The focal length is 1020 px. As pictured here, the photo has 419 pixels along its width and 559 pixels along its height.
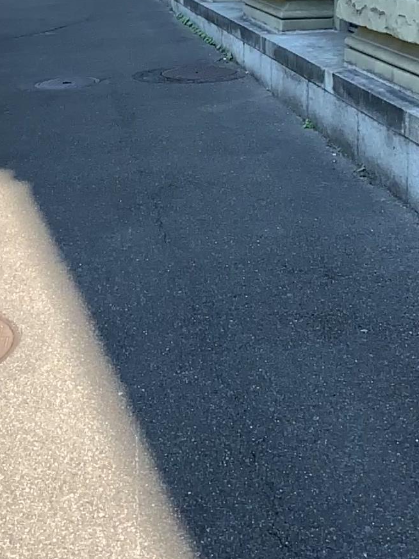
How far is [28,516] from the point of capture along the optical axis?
8.74 feet

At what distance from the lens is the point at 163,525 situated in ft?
8.58

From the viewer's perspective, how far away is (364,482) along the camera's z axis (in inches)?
108

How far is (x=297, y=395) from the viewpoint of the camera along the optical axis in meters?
3.19

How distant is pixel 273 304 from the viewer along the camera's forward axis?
3846mm

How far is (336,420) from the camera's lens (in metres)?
3.04

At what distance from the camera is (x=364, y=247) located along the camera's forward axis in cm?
437

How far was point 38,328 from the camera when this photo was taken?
12.2 ft

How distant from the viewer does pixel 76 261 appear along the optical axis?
436 cm
